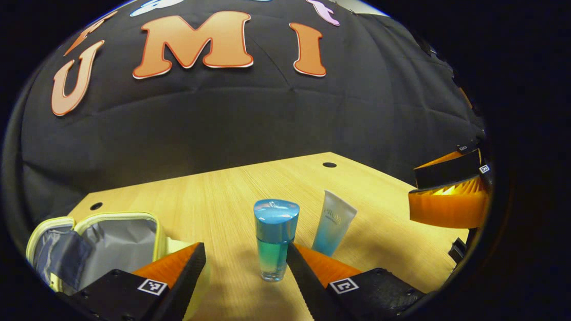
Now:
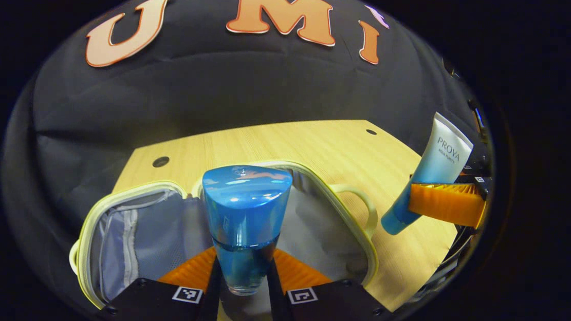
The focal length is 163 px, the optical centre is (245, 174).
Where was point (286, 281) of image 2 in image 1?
on the gripper
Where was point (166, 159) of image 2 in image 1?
[100, 204]
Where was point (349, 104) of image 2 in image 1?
[298, 135]
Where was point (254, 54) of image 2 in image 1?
[161, 99]
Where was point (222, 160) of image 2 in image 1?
[131, 210]
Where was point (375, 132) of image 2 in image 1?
[335, 164]
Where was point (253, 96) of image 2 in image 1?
[169, 144]
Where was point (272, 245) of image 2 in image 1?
on the gripper
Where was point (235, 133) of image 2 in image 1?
[162, 183]
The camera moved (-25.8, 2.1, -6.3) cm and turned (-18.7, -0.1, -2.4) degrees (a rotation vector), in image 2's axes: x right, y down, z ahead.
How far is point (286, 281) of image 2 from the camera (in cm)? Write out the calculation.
Match in image 1: it moves with the camera, so can't triangulate
Estimated depth ≈ 7.9 cm
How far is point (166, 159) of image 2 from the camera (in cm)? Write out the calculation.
Match in image 1: (100, 204)
Lens distortion: too large to triangulate
Estimated depth ≈ 47.4 cm
